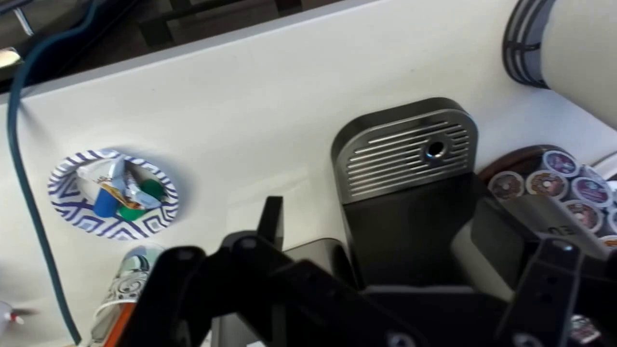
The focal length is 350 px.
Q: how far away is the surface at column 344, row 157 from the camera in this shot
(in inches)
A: 18.4 in, roughly.
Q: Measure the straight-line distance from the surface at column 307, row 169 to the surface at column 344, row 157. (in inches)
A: I'd say 2.9 in.
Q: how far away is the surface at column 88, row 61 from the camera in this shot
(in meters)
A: 0.548 m from the camera.
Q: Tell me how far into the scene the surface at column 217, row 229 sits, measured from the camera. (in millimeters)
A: Estimated at 562 mm.
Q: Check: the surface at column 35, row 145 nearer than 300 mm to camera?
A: no
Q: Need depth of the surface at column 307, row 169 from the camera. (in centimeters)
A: Roughly 51.9 cm.
